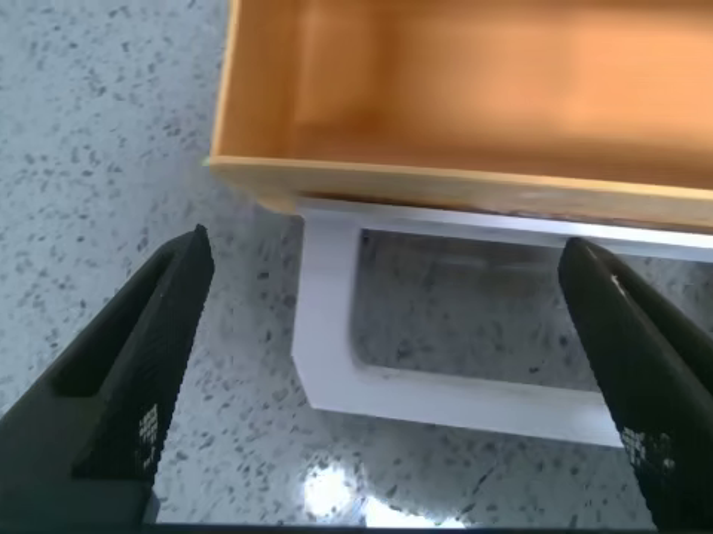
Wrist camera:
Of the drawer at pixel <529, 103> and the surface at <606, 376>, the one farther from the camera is the drawer at pixel <529, 103>.
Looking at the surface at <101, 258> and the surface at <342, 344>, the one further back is the surface at <101, 258>.
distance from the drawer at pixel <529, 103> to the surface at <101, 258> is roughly 0.162 m
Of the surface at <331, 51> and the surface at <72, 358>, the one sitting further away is the surface at <331, 51>.
